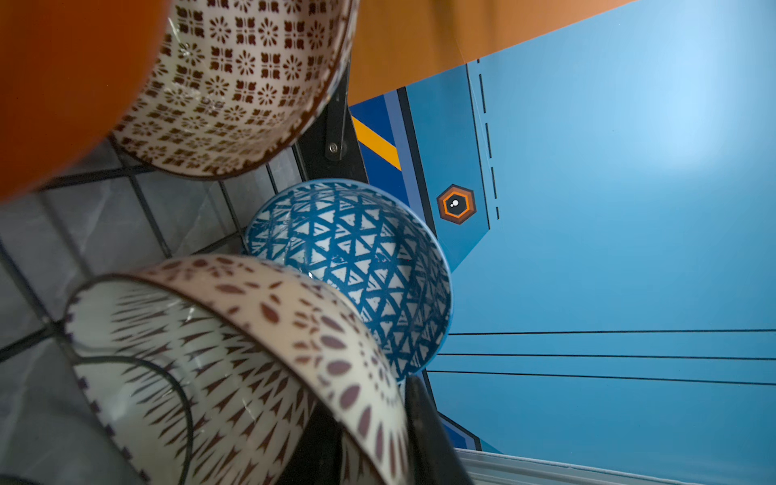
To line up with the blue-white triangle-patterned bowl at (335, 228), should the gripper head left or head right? left
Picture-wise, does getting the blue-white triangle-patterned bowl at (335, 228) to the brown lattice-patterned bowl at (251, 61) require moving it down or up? up
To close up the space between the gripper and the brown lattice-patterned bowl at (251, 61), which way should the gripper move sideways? left
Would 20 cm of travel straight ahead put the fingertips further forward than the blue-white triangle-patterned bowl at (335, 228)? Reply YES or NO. YES.
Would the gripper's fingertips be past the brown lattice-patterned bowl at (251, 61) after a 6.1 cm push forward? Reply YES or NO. NO.
